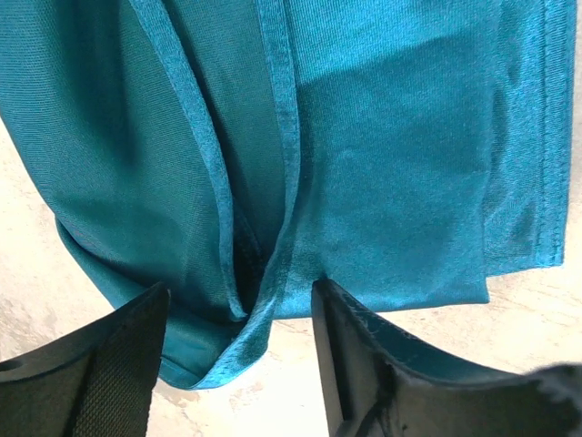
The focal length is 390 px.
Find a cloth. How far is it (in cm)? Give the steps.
Location: (270, 145)
Edges: (41, 194), (566, 194)
Apparent span = 566 - 41 = 525 px
Real span: about 17.5 cm
Depth = focal length * real span / apparent span = 390 * 17.5 / 525 = 13.0 cm
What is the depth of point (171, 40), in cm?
11.0
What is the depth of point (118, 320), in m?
0.10
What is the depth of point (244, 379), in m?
0.21
